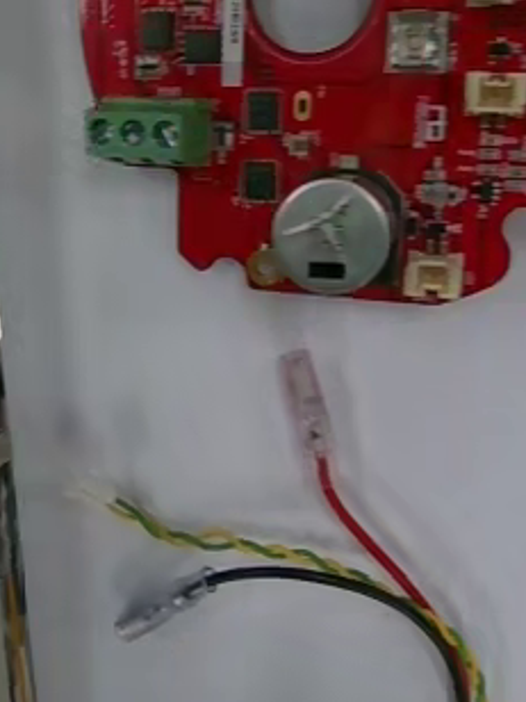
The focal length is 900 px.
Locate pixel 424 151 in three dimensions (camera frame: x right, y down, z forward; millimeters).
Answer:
(24, -29, 133)

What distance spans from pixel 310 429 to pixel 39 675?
7.2cm

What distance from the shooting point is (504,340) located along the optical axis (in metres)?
0.150

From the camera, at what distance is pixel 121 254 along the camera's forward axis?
14.9cm

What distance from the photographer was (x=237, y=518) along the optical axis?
0.527ft

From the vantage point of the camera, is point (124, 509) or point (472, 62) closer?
point (472, 62)

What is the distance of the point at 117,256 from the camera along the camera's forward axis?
0.491ft

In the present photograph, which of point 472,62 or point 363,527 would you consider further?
point 363,527

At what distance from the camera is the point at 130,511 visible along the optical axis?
0.161m

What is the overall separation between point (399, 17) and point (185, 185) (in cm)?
4.1

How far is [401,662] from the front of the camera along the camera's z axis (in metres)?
0.166

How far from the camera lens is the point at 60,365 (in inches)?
6.10

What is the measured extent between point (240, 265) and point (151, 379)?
25mm

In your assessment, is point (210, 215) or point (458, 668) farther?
point (458, 668)

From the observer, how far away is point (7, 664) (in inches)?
6.40

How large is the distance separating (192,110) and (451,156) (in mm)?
39

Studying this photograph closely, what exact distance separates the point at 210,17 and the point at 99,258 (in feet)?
0.141

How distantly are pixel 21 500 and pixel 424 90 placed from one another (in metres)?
0.099

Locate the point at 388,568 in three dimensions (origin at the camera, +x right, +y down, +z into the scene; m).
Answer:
(0.022, 0.038, 0.161)

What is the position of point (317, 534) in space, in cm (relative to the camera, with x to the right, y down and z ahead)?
(0.9, 3.2, 16.1)

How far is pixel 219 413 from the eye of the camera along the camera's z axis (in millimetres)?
156
